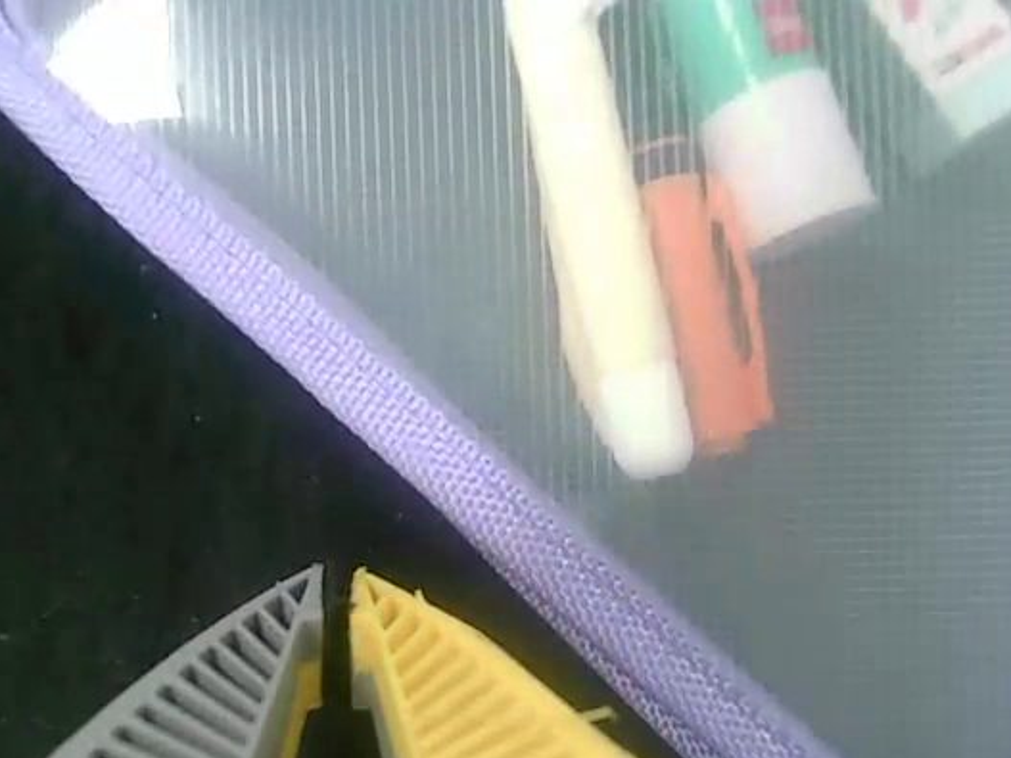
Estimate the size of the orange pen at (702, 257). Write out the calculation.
Real size ≈ 5.2 cm
Edges: (675, 137), (744, 439)
Size in pixels = √((744 - 675)² + (439 - 137)²) = 310 px
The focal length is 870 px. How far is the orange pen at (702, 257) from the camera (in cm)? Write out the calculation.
Distance from the camera = focal length × real size / size in pixels = 870 × 5.2 / 310 = 14.6 cm
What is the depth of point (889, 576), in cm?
14.1
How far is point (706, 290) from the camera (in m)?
0.146
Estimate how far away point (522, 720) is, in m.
0.100
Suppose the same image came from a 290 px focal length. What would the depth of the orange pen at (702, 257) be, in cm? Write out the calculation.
Distance from the camera = focal length × real size / size in pixels = 290 × 5.2 / 310 = 4.9 cm
